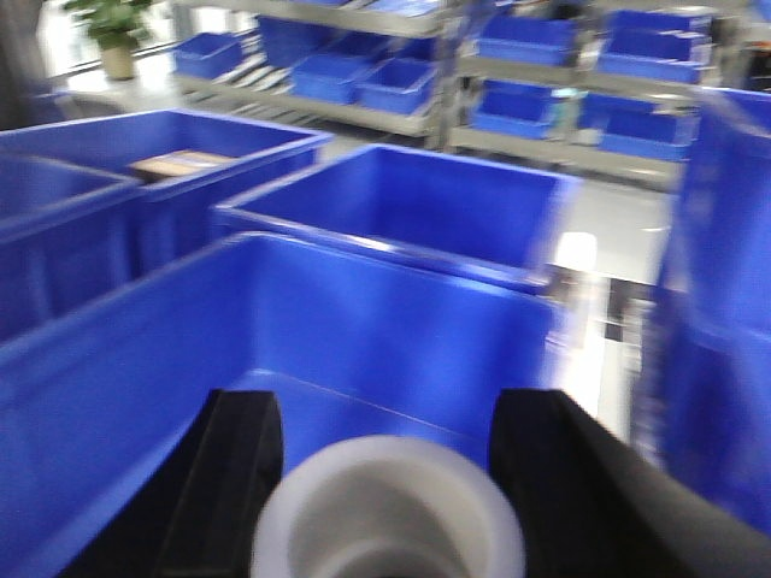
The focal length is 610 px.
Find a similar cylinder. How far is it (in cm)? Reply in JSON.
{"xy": [386, 512], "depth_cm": 11.0}
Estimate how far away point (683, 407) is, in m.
0.56
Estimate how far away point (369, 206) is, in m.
0.97
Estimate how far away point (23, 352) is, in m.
0.37
